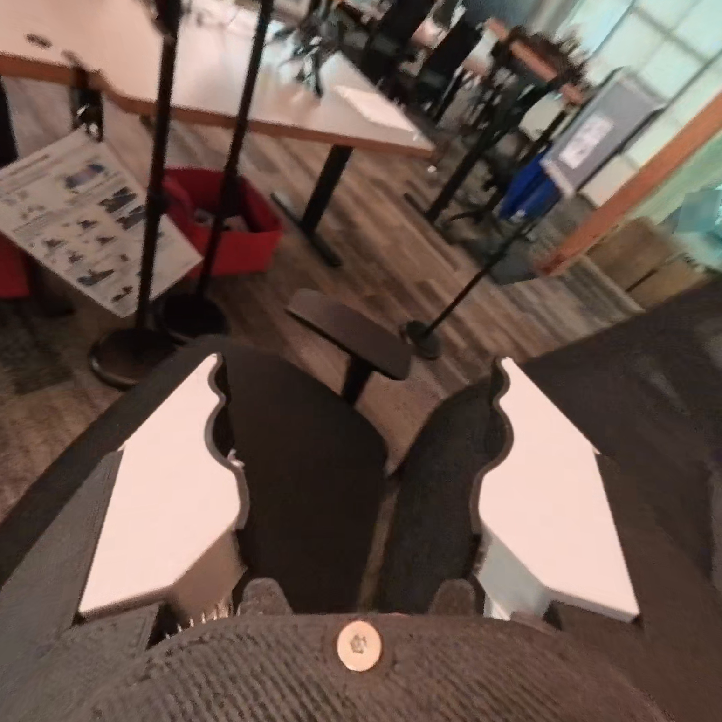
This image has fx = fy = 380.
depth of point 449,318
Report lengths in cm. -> The estimated depth of point 449,318 from the camera is 228.0 centimetres.
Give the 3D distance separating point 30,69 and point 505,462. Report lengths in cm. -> The segment joining point 30,69 and point 505,462 has a length of 95.5 centimetres.
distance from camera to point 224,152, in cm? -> The camera is separated from point 224,152 by 220.7 centimetres.
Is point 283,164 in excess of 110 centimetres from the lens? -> Yes
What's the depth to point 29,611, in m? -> Point 29,611 sits 0.054 metres from the camera.
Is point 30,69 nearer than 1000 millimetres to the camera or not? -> Yes
